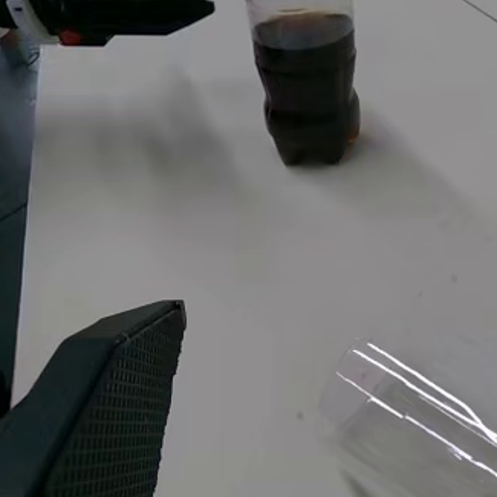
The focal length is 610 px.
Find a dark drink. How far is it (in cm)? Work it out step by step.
Location: (305, 51)
Edge pixels: (302, 14), (313, 161)
Apparent size = sqrt((313 - 302)**2 + (161 - 14)**2) = 147 px
Real size ~ 8.3 cm
Depth = focal length * real size / apparent size = 610 * 8.3 / 147 = 34.4 cm
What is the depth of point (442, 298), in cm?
27.4
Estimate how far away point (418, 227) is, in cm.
31.4
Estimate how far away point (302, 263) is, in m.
0.300
